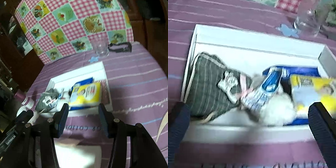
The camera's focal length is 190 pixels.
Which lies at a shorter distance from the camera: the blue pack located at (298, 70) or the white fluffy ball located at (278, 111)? white fluffy ball
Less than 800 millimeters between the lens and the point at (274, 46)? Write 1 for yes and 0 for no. 1
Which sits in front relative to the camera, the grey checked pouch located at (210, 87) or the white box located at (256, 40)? grey checked pouch
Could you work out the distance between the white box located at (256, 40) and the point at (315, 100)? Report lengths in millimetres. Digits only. 164
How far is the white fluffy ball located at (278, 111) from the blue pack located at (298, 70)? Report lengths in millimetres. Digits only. 124
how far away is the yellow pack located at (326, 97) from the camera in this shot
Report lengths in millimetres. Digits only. 247
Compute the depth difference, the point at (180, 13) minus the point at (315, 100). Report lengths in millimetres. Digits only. 153
